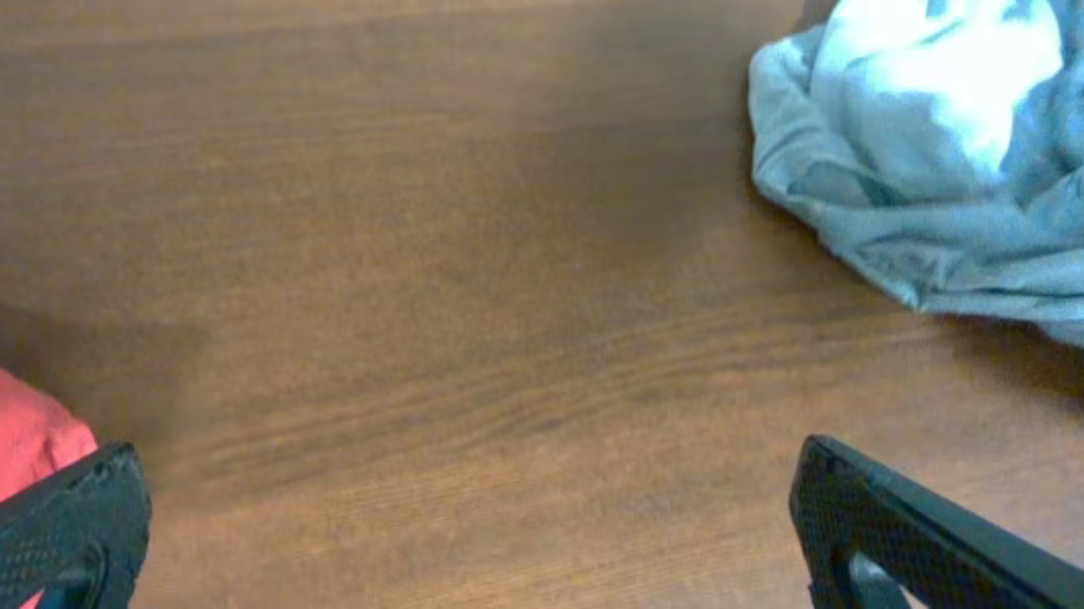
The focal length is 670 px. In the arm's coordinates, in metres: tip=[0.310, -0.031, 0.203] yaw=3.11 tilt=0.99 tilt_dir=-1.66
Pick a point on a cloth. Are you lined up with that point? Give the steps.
Cloth: pixel (1015, 225)
Spot straight below the gripper: (425, 577)
Offset right in the image ≈ 0.304 m
Offset up in the image ≈ 0.168 m
Image right, in the arm's axes = (cos(yaw), sin(yaw)) = (cos(3.11), sin(3.11)) = (-1.000, 0.032)
Image up, in the arm's axes = (-sin(yaw), cos(yaw)) = (-0.032, -1.000)
Move = offset right × image right + offset up × image up = 0.304 × (-1.000, 0.032) + 0.168 × (-0.032, -1.000) = (-0.309, -0.158) m
Target = tip + move = (0.310, -0.031) + (-0.309, -0.158) = (0.001, -0.189) m
Distance to move = √((-0.309)² + (-0.158)²) = 0.347 m
Lined up (within 0.02 m)? 0.347 ≥ 0.02, so no
